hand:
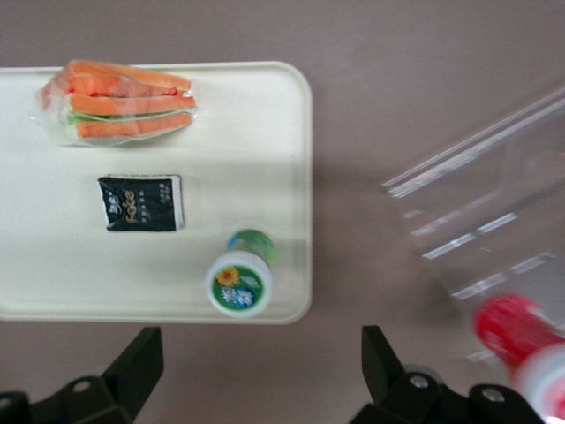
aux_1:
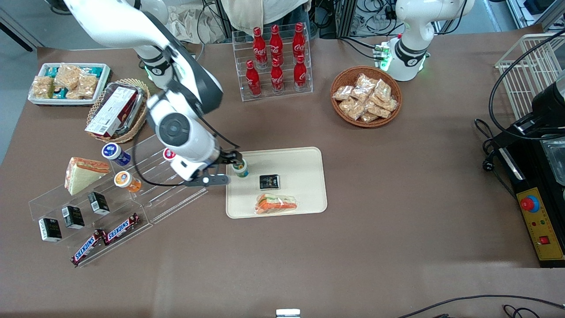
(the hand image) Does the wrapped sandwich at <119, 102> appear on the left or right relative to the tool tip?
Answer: left
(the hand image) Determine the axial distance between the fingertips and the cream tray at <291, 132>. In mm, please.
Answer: 190 millimetres
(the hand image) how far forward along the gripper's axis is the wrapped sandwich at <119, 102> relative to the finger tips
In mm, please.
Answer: 111 millimetres
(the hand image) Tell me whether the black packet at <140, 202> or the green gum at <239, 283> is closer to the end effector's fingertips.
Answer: the green gum
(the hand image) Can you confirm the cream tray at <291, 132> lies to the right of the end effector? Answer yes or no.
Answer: yes
